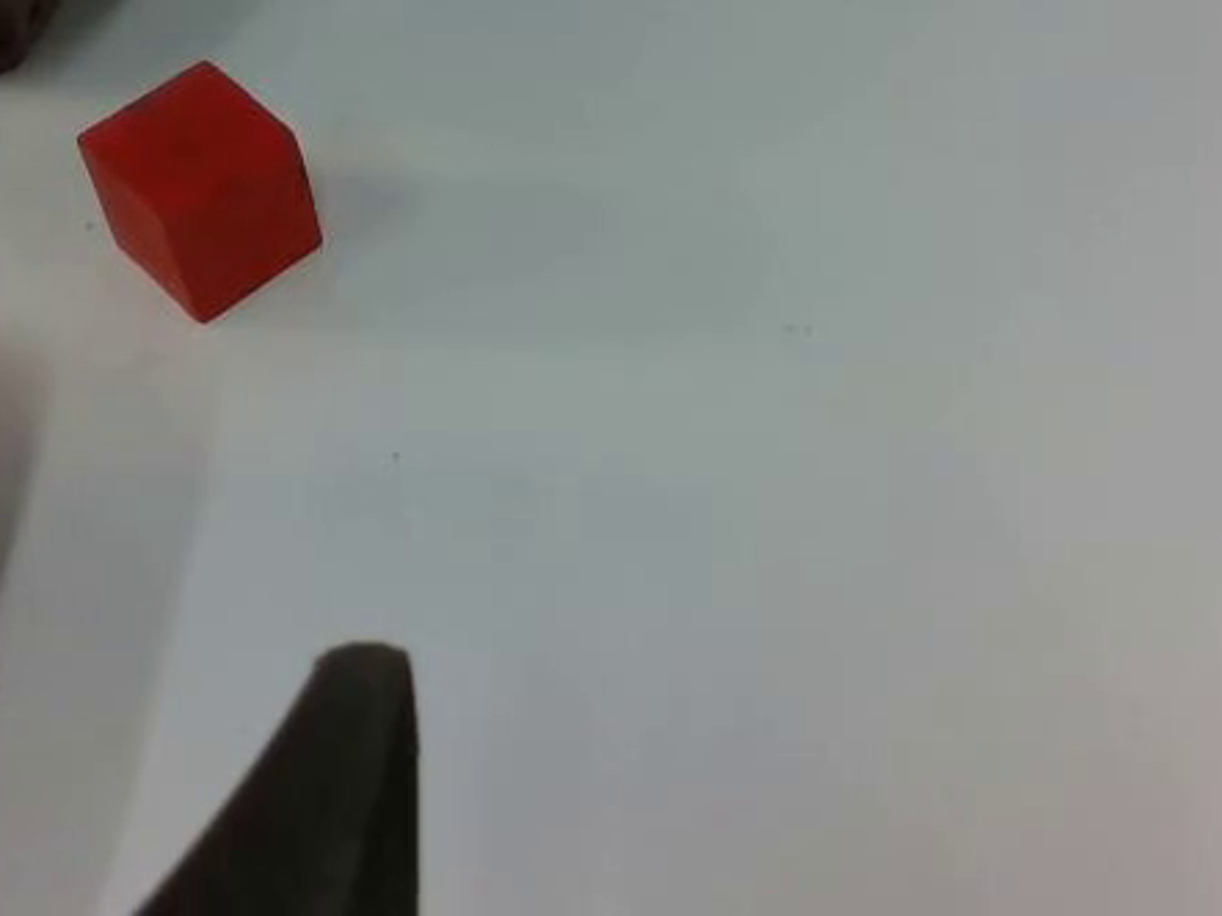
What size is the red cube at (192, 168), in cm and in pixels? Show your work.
Physical size ≈ 6.7 cm
Edge pixels: (149, 94), (263, 286)
Apparent size = √((263 - 149)² + (286 - 94)²) = 223 px
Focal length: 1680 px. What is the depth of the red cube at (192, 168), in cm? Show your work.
Distance from the camera = focal length · physical size / apparent size = 1680 · 6.7 / 223 = 50.5 cm
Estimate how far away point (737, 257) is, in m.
0.510
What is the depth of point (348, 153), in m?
0.554
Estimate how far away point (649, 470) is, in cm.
46.3
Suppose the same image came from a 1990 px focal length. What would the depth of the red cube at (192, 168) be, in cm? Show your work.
Distance from the camera = focal length · physical size / apparent size = 1990 · 6.7 / 223 = 59.8 cm
